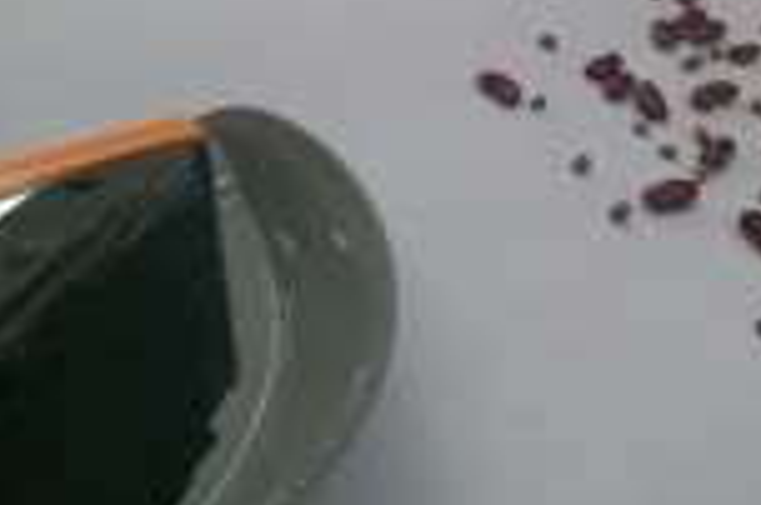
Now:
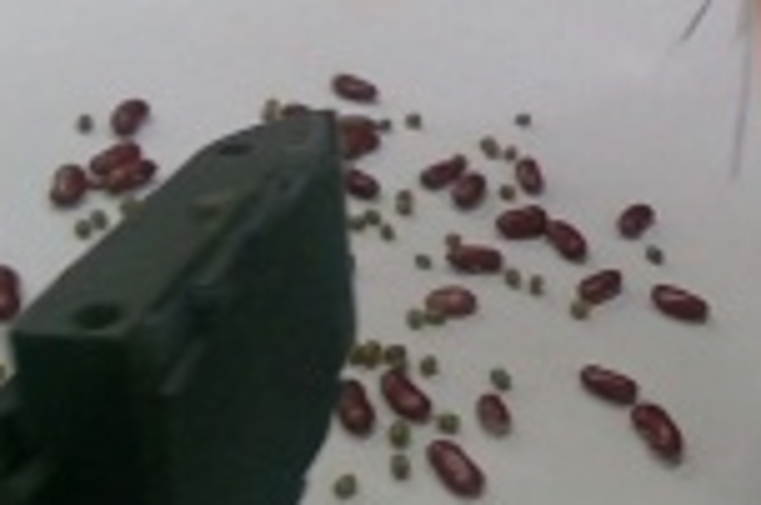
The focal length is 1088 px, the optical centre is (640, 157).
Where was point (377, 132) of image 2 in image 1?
out of view
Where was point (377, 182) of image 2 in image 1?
out of view
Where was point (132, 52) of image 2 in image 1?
out of view
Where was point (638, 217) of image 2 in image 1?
out of view
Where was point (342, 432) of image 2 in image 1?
out of view
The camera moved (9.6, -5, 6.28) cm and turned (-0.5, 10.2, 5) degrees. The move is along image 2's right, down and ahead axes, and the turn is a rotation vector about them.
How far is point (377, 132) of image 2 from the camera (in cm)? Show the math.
Match in image 1: out of view, so can't triangulate
Depth by eye: about 34.5 cm
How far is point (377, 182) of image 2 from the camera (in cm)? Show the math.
Match in image 1: out of view, so can't triangulate
Depth by eye: about 32.0 cm
